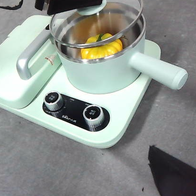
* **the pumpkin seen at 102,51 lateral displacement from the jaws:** right: 2.1 inches
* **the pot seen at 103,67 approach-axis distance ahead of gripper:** 9.0 inches
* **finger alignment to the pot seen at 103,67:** right: 2.1 inches, up: 0.1 inches
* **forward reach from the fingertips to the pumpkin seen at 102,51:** 9.8 inches
